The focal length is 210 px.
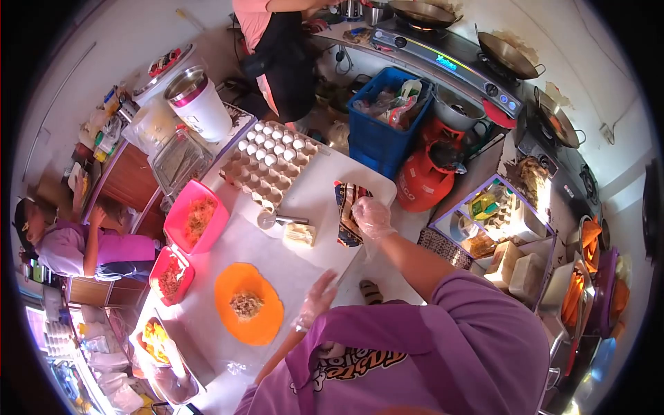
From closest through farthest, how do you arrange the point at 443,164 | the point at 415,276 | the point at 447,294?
the point at 447,294 < the point at 415,276 < the point at 443,164

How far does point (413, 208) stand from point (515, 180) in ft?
2.33

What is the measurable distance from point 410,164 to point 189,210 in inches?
41.82

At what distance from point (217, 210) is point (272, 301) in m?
0.32

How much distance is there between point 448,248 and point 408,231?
0.34 m

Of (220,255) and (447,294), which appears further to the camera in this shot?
(220,255)

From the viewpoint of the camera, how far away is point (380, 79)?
111.8 centimetres

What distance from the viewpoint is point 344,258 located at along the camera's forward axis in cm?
62.2

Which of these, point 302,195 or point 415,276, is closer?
point 415,276

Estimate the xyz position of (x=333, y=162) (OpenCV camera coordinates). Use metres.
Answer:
(-0.009, -0.171, 0.708)

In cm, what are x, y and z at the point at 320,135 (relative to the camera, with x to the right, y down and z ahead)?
(-12.5, -60.3, 157.4)

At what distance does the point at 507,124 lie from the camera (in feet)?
1.94

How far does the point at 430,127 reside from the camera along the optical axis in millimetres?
1120

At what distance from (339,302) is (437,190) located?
0.86 metres

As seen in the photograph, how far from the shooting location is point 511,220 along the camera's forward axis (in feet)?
2.50

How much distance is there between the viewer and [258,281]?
599 millimetres

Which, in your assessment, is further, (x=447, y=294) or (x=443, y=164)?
(x=443, y=164)

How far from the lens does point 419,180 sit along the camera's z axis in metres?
1.04

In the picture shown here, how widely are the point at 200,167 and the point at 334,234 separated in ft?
1.83

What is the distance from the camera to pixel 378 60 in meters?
1.18

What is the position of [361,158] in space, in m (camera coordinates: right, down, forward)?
(0.165, -0.351, 1.321)

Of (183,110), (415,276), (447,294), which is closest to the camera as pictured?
(447,294)

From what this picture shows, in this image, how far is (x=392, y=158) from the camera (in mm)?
1138
